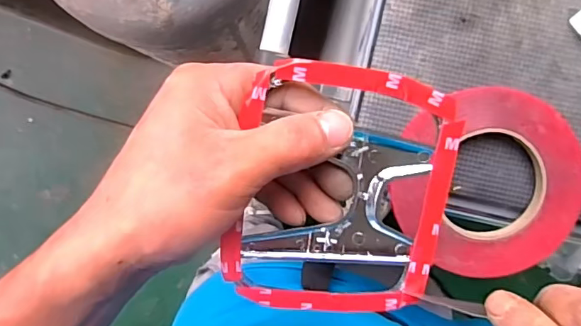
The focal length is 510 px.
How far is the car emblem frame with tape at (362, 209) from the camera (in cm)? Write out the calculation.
Endpoints: (342, 64), (342, 313)
Actual size ≈ 12.0 cm
Apparent size = 313 - 64 = 249 px
Distance = focal length × actual size / apparent size = 510 × 12.0 / 249 = 24.6 cm
